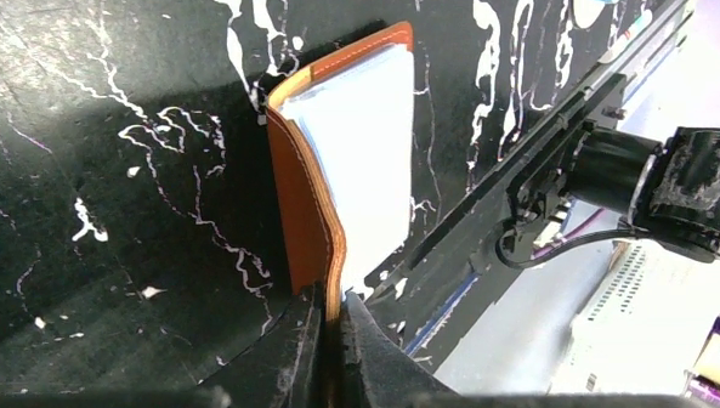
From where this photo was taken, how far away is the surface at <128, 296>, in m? Roughly 0.164 m from the viewpoint.
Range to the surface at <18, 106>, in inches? Roughly 4.8 in.
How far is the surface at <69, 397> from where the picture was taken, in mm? Roughly 32 mm.
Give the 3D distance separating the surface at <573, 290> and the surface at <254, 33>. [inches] Looks like 24.0 in.
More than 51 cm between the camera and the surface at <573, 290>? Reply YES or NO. YES
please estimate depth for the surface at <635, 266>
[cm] That's 80.4 cm.
